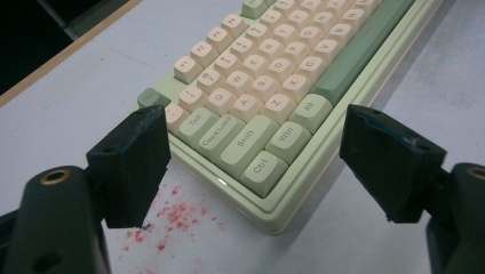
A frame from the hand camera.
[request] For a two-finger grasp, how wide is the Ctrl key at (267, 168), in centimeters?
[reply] Just about 1.7 cm.
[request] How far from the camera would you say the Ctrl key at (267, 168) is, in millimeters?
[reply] 131 mm from the camera.
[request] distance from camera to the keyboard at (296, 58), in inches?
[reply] Looks like 6.8 in.
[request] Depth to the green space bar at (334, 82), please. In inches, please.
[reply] 5.9 in, roughly.
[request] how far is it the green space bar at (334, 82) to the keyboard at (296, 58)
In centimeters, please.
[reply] It comes to 3.5 cm.
